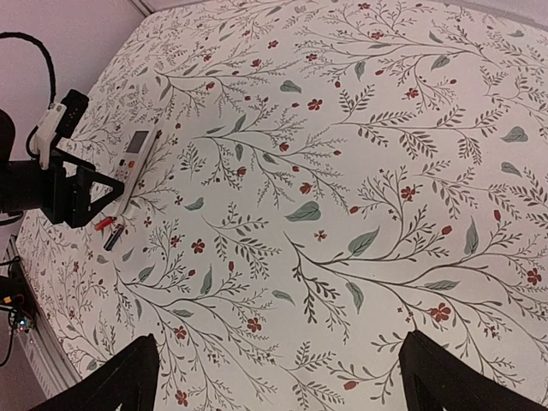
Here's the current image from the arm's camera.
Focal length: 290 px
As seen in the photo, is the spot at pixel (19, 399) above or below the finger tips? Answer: below
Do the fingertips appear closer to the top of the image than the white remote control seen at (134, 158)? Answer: no
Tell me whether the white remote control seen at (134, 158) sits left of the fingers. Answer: yes
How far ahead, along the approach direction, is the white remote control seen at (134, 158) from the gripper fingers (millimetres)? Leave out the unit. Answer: 336
